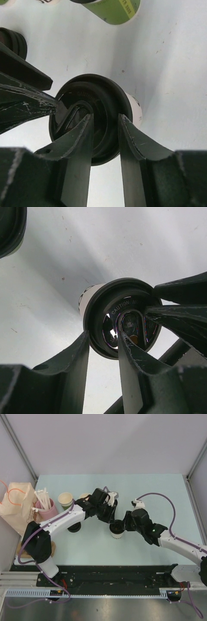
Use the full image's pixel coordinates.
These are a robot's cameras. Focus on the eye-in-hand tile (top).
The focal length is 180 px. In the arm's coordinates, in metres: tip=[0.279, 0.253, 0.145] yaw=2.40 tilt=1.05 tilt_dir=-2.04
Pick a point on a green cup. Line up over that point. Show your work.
Green cup: at (111, 11)
Going straight down, the gripper lands at: (107, 118)
Offset right in the picture ≈ -0.022 m (measured in the arm's xy plane; from this camera angle, the point appears right of the landing spot)
Offset up in the picture ≈ 0.133 m
Picture right, in the arm's axes = (cos(yaw), sin(yaw)) = (cos(2.40), sin(2.40)) = (-0.737, 0.675)
Picture up, in the arm's axes = (-sin(yaw), cos(yaw)) = (-0.675, -0.737)
Move = offset right · picture right + offset up · picture up = -0.022 · (-0.737, 0.675) + 0.133 · (-0.675, -0.737) = (-0.074, -0.113) m
New position = tip + move = (0.279, 0.253) + (-0.074, -0.113) = (0.205, 0.140) m
Length of the move = √((-0.074)² + (-0.113)²) = 0.135 m
Already lined up (within 0.02 m)? 0.135 ≥ 0.02, so no
